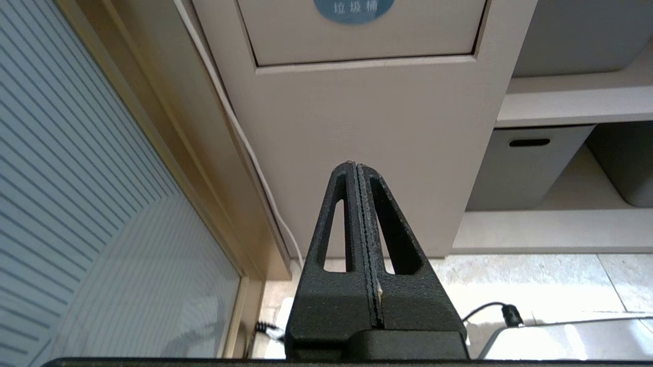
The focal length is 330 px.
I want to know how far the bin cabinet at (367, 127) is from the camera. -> 20.9 in
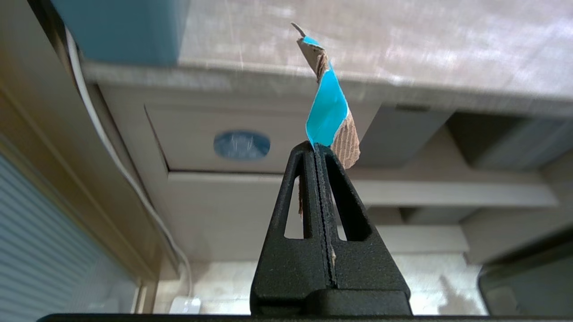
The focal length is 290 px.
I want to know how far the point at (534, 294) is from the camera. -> 35.7 in
